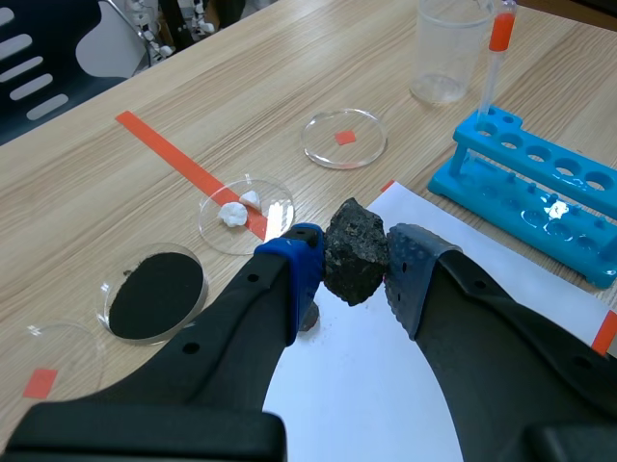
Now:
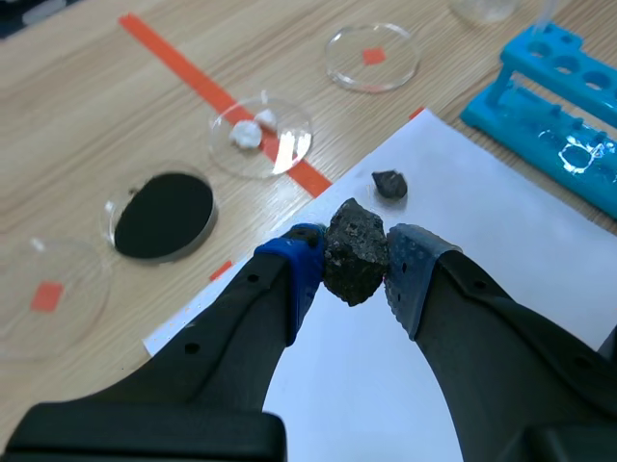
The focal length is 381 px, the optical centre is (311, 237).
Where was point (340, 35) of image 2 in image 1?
[315, 120]
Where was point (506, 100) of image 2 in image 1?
[466, 170]
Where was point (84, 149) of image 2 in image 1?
[81, 235]
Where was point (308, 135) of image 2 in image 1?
[290, 211]
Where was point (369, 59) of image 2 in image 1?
[342, 140]
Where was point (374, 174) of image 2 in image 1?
hidden
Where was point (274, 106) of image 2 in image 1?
[258, 186]
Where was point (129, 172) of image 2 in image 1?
[124, 255]
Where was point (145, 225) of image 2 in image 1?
[138, 305]
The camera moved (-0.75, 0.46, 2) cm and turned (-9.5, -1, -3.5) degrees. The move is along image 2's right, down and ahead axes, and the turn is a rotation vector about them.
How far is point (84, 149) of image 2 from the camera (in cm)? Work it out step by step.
In image 1: (81, 235)
Lens distortion: small
With the camera's turn undone = (81, 235) rotated by (9.5, 1, 3.5) degrees = (88, 158)
Disparity in y = 158 − 149 = 9 px, too small to triangulate
Depth ≈ 32.5 cm
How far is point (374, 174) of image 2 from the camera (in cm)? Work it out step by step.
In image 1: hidden, so can't triangulate
Depth ≈ 28.4 cm
